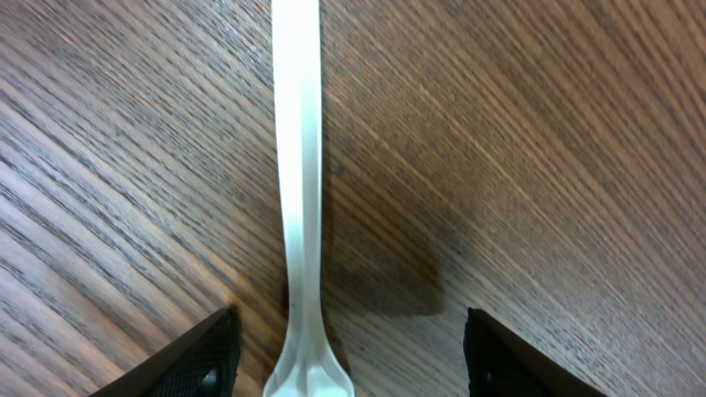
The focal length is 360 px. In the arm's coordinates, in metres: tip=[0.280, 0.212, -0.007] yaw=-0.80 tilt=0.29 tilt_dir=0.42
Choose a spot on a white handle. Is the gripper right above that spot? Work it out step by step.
White handle: pixel (300, 165)
Spot straight below the gripper: (348, 313)
Error right in the picture ~ -0.013 m
Error up in the picture ~ 0.043 m
Picture right, in the arm's axes = (cos(yaw), sin(yaw)) = (cos(-0.80), sin(-0.80)) = (0.697, -0.717)
Picture up, in the arm's axes = (-sin(yaw), cos(yaw)) = (0.717, 0.697)
Move = error right * picture right + error up * picture up = -0.013 * (0.697, -0.717) + 0.043 * (0.717, 0.697) = (0.022, 0.039) m
Target = tip + move = (0.280, 0.212) + (0.022, 0.039) = (0.302, 0.251) m
Distance to move = sqrt(0.022**2 + 0.039**2) = 0.045 m
Lined up (within 0.02 m)? 0.045 >= 0.02, so no
